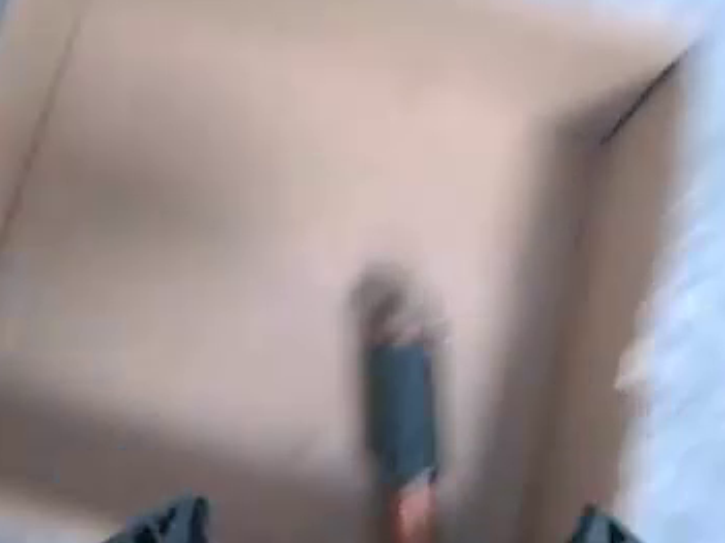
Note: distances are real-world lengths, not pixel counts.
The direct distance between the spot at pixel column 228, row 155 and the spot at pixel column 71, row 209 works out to 4.4 cm.
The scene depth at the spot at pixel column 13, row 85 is 21.4 cm.
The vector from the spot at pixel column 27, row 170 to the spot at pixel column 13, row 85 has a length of 3.1 cm.
